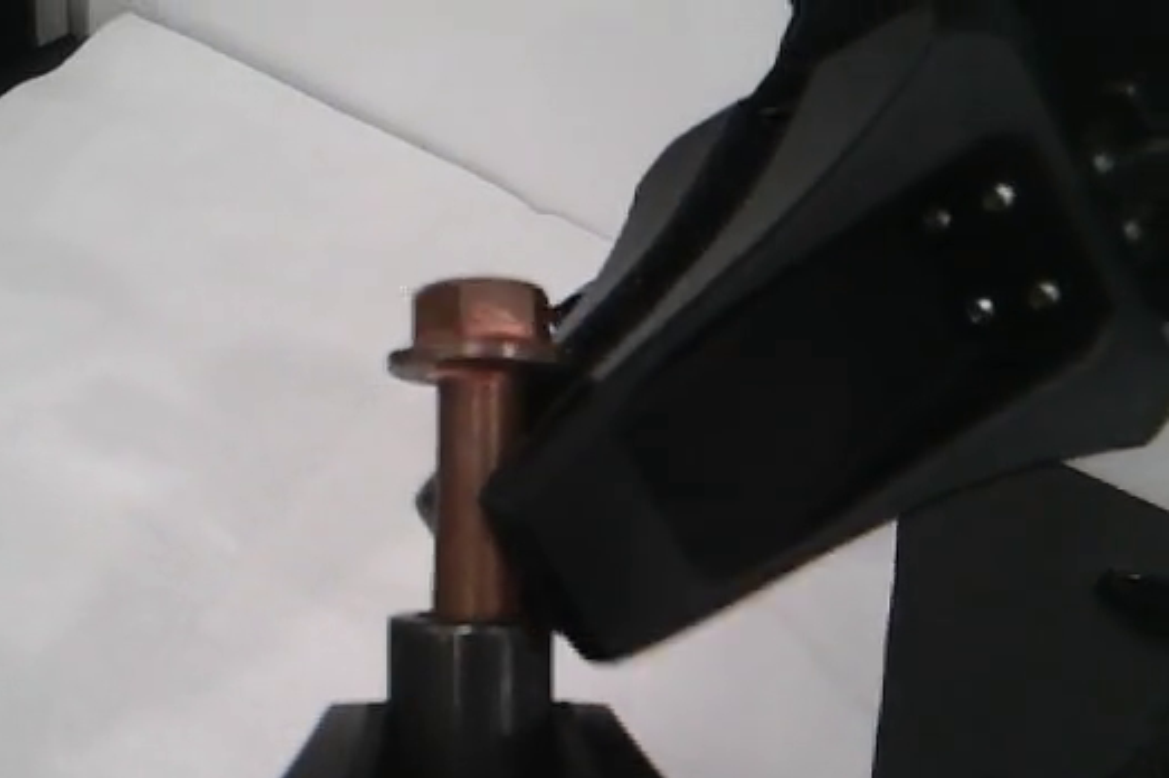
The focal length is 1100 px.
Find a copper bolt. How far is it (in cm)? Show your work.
Location: (481, 329)
Opposite edges: (472, 280), (472, 622)
Apparent size = 622 - 280 = 342 px
Physical size ≈ 3.4 cm
Distance = focal length × physical size / apparent size = 1100 × 3.4 / 342 = 10.9 cm
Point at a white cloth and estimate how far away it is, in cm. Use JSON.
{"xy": [83, 452], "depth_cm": 50.0}
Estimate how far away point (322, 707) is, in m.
0.445
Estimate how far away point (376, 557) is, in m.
0.502
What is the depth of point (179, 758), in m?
0.417
